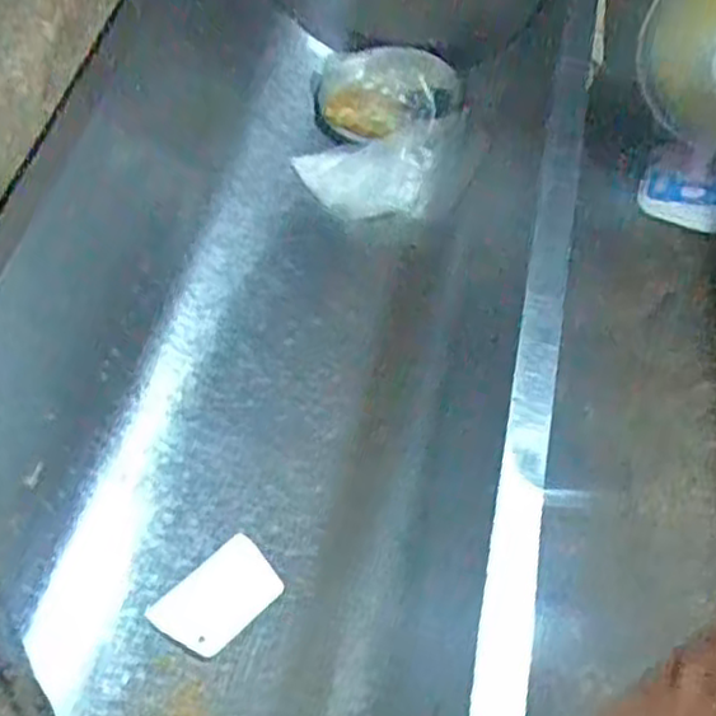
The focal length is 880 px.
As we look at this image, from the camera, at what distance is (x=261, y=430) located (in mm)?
1035

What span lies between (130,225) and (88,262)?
0.073 metres

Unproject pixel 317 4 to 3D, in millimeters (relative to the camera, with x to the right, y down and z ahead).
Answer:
(-57, -499, 1297)

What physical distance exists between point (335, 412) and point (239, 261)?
254mm

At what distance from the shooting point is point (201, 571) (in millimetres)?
921

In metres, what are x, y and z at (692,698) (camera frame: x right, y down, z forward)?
(0.149, 0.151, 0.379)

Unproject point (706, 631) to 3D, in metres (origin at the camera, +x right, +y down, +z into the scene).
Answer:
(0.161, 0.126, 0.396)

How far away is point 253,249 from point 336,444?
1.020 feet

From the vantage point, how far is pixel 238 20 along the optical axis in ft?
3.933

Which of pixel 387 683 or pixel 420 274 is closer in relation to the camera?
pixel 387 683

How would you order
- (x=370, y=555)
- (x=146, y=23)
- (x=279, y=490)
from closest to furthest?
(x=370, y=555), (x=279, y=490), (x=146, y=23)

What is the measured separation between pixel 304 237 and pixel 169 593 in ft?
1.701

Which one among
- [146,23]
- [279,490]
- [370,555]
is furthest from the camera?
[146,23]

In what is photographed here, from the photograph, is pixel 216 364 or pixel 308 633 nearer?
pixel 308 633

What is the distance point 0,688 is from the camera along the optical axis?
0.419 meters

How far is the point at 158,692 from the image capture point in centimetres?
84.5

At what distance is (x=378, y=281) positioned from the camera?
4.026 ft

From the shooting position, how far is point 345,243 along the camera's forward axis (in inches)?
47.96

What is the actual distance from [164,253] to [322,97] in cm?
34.0

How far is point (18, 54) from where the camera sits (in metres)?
0.871

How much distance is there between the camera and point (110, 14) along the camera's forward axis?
105.5 centimetres

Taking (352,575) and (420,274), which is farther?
(420,274)

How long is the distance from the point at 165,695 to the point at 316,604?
6.78 inches
